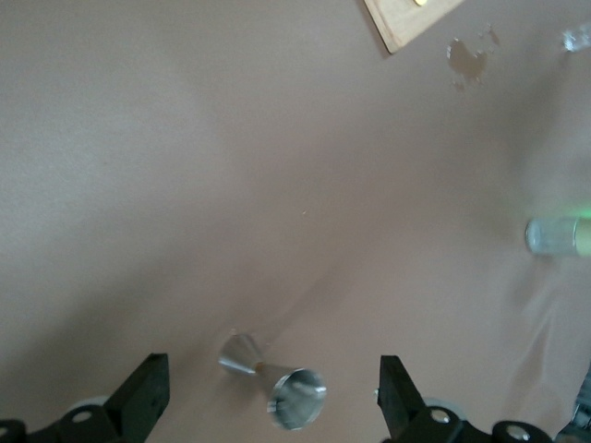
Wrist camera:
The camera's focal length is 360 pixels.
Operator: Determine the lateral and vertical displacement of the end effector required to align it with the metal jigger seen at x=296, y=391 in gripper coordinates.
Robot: 0.9 centimeters right and 8.9 centimeters down
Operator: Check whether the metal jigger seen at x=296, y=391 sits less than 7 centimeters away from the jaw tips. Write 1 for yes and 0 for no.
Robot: 0
